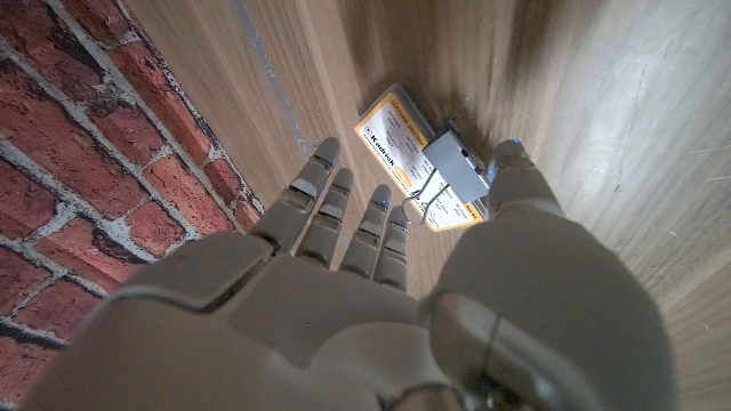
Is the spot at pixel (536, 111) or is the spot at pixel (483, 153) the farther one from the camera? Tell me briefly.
Farther: the spot at pixel (483, 153)
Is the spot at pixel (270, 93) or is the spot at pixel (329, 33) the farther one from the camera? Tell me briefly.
Farther: the spot at pixel (270, 93)
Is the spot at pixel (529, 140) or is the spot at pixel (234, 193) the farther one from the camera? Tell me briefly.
Farther: the spot at pixel (234, 193)
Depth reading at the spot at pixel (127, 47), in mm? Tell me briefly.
Maybe 368 millimetres.
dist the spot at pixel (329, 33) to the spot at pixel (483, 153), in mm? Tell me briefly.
Best guess: 149 millimetres.
